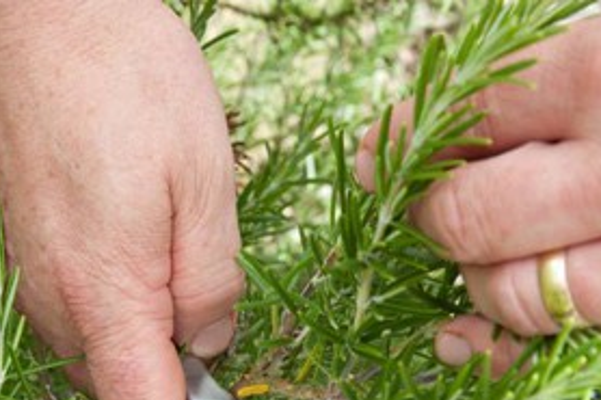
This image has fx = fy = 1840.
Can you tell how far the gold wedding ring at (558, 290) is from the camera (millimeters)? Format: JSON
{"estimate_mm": 476}
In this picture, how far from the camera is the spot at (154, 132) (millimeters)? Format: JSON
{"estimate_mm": 558}
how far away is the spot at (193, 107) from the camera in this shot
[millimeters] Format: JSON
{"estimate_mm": 570}
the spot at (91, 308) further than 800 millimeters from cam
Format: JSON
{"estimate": false}
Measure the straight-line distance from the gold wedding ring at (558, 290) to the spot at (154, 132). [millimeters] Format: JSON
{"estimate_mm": 149}
